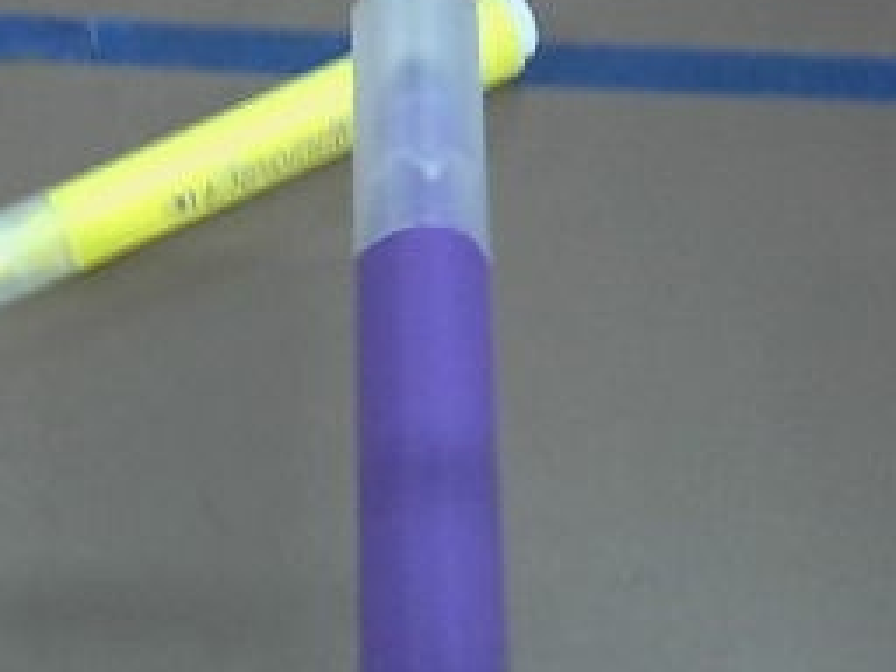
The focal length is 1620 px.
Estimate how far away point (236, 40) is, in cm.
31.7
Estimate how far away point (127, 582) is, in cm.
28.4
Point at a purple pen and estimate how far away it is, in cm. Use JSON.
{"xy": [435, 652], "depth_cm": 16.0}
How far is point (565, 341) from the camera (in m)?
0.302
